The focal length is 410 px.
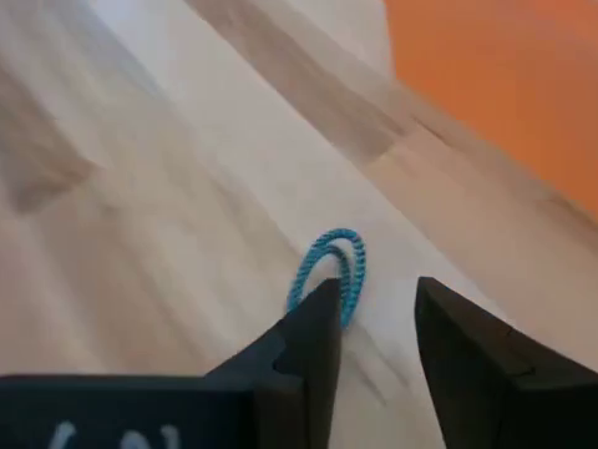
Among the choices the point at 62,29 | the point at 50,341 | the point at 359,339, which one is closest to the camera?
the point at 359,339

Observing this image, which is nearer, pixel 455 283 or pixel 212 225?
pixel 455 283

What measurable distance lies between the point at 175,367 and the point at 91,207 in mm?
84

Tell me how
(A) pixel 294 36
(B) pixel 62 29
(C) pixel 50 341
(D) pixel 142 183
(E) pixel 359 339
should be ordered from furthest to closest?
(B) pixel 62 29, (A) pixel 294 36, (D) pixel 142 183, (C) pixel 50 341, (E) pixel 359 339

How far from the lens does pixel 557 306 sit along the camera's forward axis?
5.38 inches

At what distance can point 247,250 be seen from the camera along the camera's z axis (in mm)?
168

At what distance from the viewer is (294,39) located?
0.694 feet

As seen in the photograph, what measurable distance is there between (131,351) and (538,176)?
176 mm

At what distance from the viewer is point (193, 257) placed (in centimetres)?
17.1

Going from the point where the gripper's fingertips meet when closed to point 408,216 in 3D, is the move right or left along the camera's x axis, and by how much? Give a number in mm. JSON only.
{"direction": "right", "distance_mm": 23}

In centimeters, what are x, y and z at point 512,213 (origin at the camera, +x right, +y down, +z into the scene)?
(8.6, -0.4, 15.3)

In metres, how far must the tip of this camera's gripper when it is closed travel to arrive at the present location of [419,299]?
0.014

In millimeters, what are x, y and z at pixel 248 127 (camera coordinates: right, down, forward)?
(-23, -45, 193)

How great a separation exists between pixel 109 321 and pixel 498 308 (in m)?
0.149

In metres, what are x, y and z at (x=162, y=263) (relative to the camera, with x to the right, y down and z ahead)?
(-0.055, 0.016, 0.172)

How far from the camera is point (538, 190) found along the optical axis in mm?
155

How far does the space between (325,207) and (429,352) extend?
9.0 centimetres

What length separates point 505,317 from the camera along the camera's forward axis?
139mm

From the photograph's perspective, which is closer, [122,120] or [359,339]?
[359,339]

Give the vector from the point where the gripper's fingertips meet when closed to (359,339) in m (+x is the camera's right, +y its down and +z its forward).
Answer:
(0.000, 0.023, 0.038)

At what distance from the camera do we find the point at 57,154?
0.676ft

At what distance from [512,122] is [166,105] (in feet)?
0.530

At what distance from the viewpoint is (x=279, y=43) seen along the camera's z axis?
212 mm

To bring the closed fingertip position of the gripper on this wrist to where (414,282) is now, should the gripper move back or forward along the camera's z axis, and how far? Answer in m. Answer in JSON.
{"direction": "forward", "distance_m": 0.042}

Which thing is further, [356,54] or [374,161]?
[356,54]

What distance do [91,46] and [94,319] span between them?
15.5 cm

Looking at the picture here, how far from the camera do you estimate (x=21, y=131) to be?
0.709 feet
